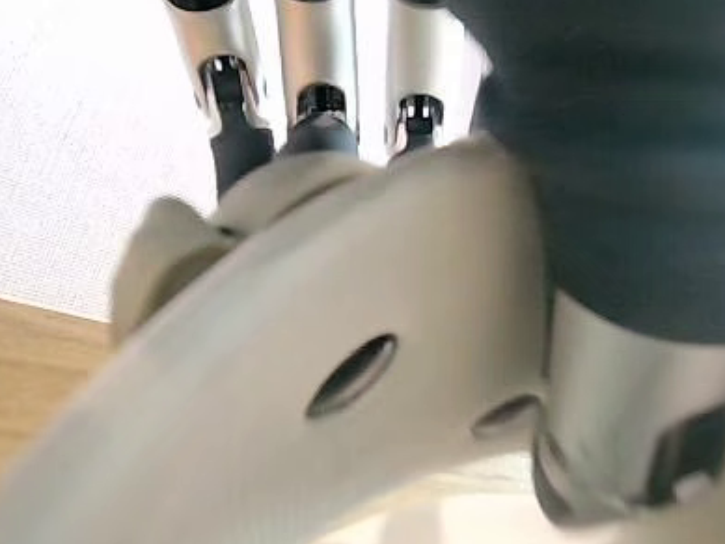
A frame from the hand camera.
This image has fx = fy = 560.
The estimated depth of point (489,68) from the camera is 0.062 meters.
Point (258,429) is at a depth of 0.061 meters.
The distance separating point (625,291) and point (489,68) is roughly 0.029 meters.
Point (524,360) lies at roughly 0.075 meters from the camera.
